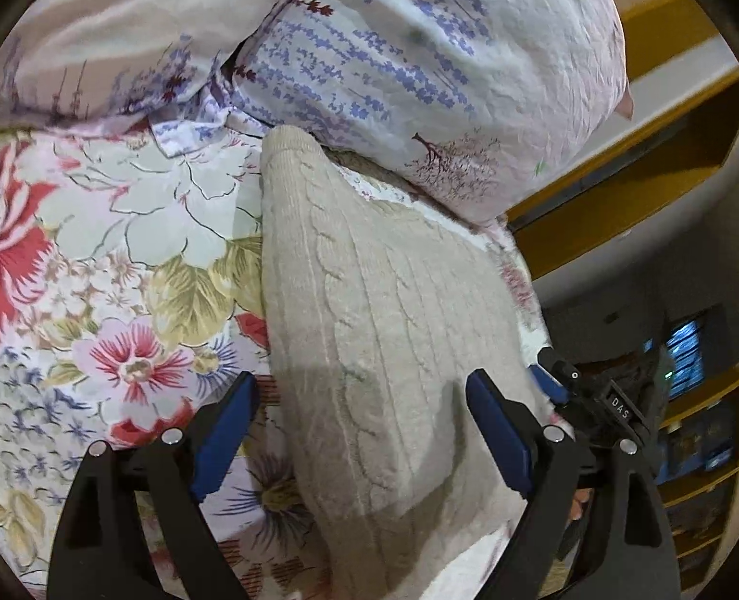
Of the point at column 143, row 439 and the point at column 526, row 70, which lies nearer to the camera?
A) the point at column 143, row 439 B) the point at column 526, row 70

A

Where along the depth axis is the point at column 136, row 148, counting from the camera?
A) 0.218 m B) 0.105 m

B

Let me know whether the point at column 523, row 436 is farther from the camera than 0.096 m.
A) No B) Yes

A

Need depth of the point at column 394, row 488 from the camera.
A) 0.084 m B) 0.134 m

A

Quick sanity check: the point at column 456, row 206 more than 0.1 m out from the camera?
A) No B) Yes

B

